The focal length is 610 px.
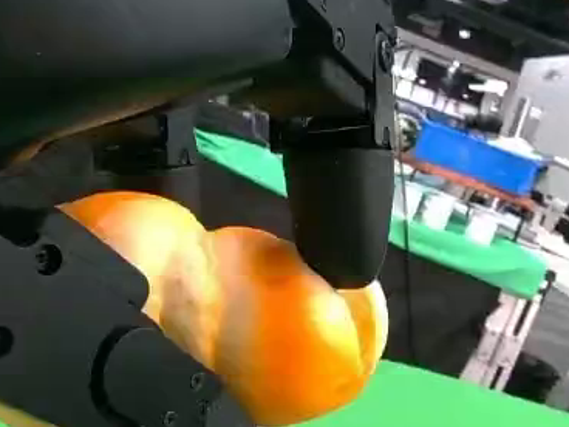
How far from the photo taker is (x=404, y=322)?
1062 millimetres

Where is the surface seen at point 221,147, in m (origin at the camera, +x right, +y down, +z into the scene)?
(-0.108, -0.114, 1.065)

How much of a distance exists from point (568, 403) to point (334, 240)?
2502 millimetres

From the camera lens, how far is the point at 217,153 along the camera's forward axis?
1.022 meters

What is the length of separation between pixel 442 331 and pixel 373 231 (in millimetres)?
985

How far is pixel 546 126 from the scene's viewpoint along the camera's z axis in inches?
59.66

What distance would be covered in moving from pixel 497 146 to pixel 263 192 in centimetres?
45.9

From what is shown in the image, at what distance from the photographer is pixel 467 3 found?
620.6 cm

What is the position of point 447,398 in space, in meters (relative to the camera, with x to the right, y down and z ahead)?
(0.151, 0.172, 0.554)

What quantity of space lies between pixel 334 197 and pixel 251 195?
87.3cm

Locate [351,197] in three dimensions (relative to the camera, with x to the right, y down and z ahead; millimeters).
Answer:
(15, -4, 135)

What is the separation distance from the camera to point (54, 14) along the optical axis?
64 millimetres

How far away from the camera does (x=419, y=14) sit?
6261 millimetres

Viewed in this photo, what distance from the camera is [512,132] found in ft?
5.281

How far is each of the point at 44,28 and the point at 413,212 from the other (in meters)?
1.036

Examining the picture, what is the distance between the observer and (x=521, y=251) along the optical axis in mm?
1061

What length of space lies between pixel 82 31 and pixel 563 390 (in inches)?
103.85

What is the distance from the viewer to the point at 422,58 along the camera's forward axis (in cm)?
635.2
